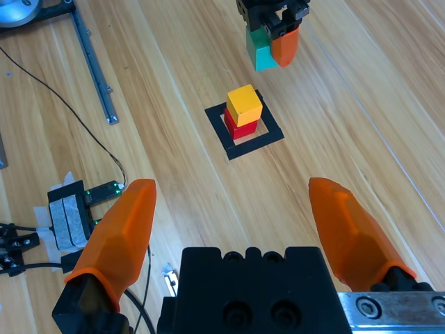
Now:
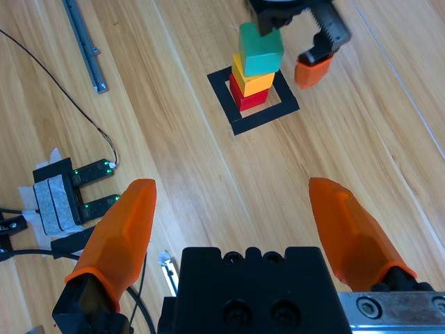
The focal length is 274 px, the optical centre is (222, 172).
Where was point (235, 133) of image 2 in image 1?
[229, 158]
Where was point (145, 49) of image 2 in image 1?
[151, 88]
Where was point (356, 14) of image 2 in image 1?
[327, 61]
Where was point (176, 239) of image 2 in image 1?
[177, 252]
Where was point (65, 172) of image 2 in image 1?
[77, 192]
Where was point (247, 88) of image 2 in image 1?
[240, 119]
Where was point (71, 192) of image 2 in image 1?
[83, 210]
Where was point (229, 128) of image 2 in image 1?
[224, 154]
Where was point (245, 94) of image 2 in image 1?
[238, 125]
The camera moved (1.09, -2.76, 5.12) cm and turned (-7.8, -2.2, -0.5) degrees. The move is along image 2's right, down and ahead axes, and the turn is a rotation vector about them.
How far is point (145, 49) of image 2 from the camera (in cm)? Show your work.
Same point in image 1: (151, 88)
Lens distortion: small
Without the rotation = (151, 88) rotated by (7.8, 2.2, 0.5) degrees = (160, 46)
Parallax in x = 160 − 145 = 15 px
Pixels from centre = 160 − 222 = -62 px
Depth = (focal length × move right − pixels from centre × move ahead) ÷ parallax = (274 × 1.09 − (-62) × 5.12) ÷ 15 = (298.66 − (-317.44)) ÷ 15 = 616.1 ÷ 15 = 41.1 cm
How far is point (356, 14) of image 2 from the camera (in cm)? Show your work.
Same point in image 1: (327, 61)
Lens distortion: small
Without the rotation = (327, 61) rotated by (7.8, 2.2, 0.5) degrees = (348, 13)
Parallax in x = 348 − 356 = -8 px, too small to triangulate
Estimated depth ≈ 41.6 cm
